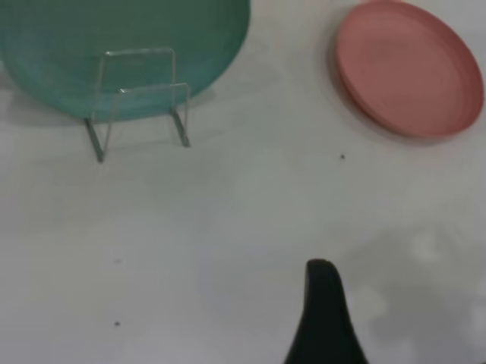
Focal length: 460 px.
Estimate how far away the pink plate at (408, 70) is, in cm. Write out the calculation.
Actual span ≈ 20.3 cm
Edge pixels: (347, 16), (470, 124)
Span in the image = √((470 − 347)² + (124 − 16)²) = 164 px
Depth = focal length × actual span / span in the image = 460 × 20.3 / 164 = 56.9 cm
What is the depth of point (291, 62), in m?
0.553
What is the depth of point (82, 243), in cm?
40.4
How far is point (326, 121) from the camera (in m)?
0.532
